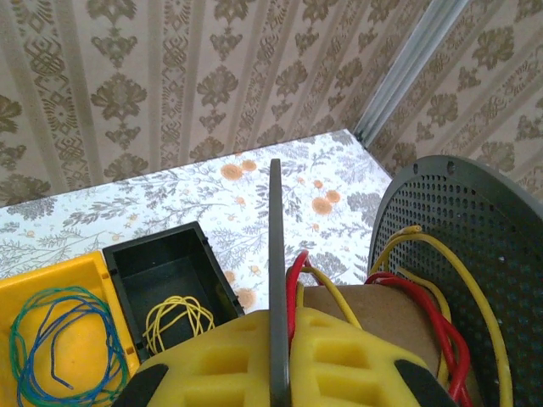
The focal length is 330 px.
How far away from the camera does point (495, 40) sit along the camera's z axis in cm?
56.3

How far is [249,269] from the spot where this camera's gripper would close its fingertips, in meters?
0.425

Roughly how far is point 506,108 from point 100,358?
2.402ft

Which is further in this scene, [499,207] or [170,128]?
[170,128]

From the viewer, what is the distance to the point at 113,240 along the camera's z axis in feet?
1.564

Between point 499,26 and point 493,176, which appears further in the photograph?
point 499,26

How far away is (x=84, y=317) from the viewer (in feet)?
1.319

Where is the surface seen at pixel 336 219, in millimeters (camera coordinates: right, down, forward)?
(117, 28, 623)

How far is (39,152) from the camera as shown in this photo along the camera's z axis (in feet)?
1.400

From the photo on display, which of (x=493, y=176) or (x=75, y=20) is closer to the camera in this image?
(x=493, y=176)

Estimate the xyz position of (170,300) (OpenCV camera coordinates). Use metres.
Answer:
(-0.134, 0.125, 0.426)

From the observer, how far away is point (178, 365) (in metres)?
0.064

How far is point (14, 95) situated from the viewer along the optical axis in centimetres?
35.8

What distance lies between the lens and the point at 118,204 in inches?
20.19

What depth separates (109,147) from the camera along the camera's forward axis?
0.479m

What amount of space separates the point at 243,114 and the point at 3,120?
330 millimetres

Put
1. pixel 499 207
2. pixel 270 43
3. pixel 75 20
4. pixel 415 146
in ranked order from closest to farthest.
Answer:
pixel 499 207 → pixel 75 20 → pixel 270 43 → pixel 415 146

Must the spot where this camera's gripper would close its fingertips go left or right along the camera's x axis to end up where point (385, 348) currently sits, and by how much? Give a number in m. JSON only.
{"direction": "right", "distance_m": 0.021}

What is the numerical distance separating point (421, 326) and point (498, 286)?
30 millimetres

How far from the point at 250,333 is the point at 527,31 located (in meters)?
0.684

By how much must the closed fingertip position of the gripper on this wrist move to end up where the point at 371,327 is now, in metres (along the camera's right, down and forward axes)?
(0.030, 0.006, 0.014)

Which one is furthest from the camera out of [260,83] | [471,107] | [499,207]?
[471,107]

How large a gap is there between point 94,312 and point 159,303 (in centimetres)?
7.8

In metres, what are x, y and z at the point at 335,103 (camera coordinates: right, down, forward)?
(0.129, -0.214, 0.697)

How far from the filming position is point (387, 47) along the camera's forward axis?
0.639 metres

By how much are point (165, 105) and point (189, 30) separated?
11.4cm

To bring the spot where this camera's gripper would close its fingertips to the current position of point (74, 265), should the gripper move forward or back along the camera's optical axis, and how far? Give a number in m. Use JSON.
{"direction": "forward", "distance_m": 0.272}
